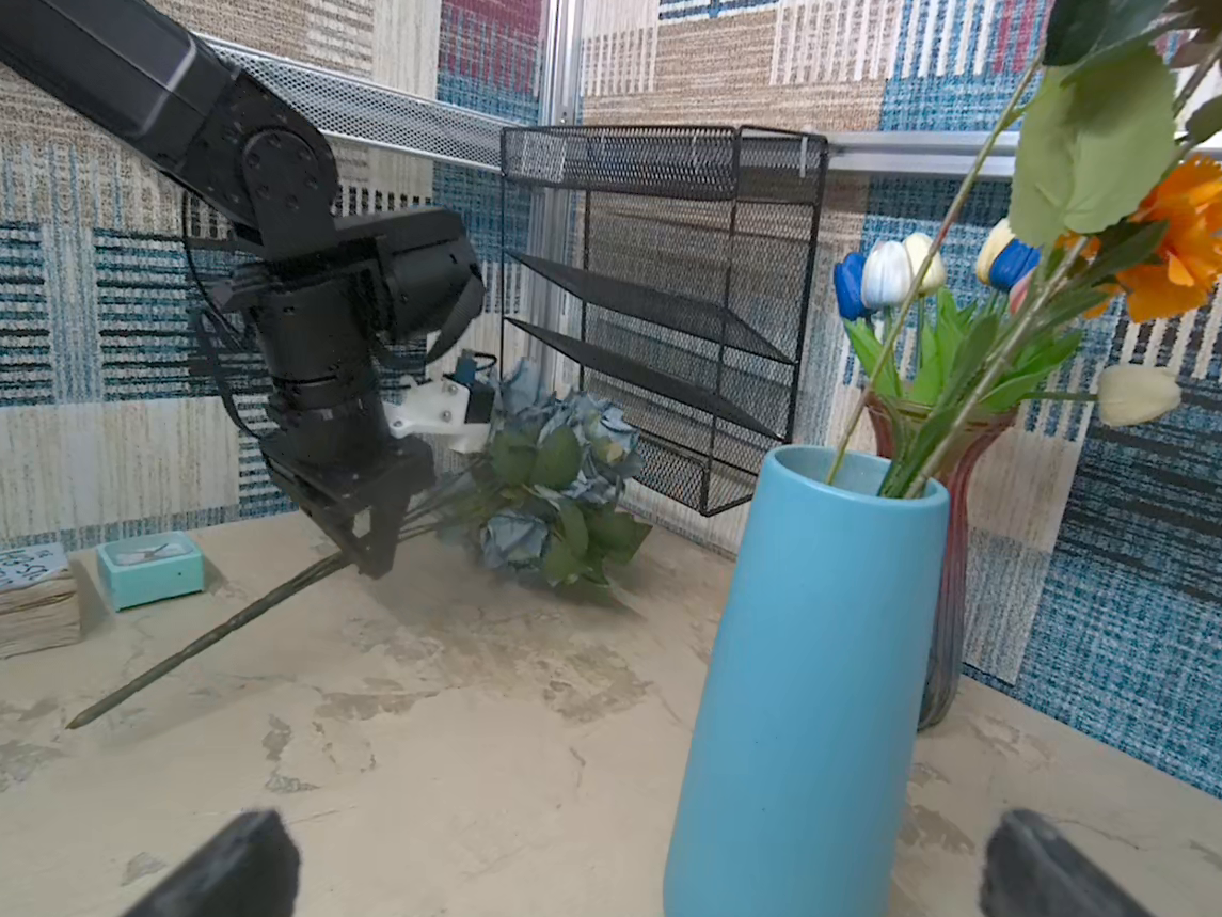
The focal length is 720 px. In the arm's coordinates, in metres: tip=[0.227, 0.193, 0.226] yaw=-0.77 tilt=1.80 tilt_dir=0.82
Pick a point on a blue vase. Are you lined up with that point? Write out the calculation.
Blue vase: at (809, 710)
Spot straight below the gripper: below the picture
Offset right in the picture ≈ 0.076 m
Offset up in the picture ≈ 0.160 m
Picture right, in the arm's axes = (cos(yaw), sin(yaw)) = (cos(-0.77), sin(-0.77)) = (0.718, -0.696)
Picture up, in the arm's axes = (-sin(yaw), cos(yaw)) = (0.696, 0.718)
Move = offset right · picture right + offset up · picture up = 0.076 · (0.718, -0.696) + 0.160 · (0.696, 0.718) = (0.166, 0.062) m
Goal = tip + move = (0.227, 0.193) + (0.166, 0.062) = (0.393, 0.255) m
Distance to move = √(0.166² + 0.062²) = 0.177 m
Lined up (within 0.02 m)? 0.177 ≥ 0.02, so no
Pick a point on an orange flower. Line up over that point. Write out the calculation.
Orange flower: at (1193, 203)
Spot straight below the gripper: below the picture
Offset right in the picture ≈ 0.201 m
Offset up in the picture ≈ 0.202 m
Picture right, in the arm's axes = (cos(yaw), sin(yaw)) = (cos(-0.77), sin(-0.77)) = (0.718, -0.696)
Picture up, in the arm's axes = (-sin(yaw), cos(yaw)) = (0.696, 0.718)
Move = offset right · picture right + offset up · picture up = 0.201 · (0.718, -0.696) + 0.202 · (0.696, 0.718) = (0.285, 0.005) m
Goal = tip + move = (0.227, 0.193) + (0.285, 0.005) = (0.512, 0.198) m
Distance to move = √(0.285² + 0.005²) = 0.285 m
Lined up before the move (within 0.02 m)? 0.285 ≥ 0.02, so no
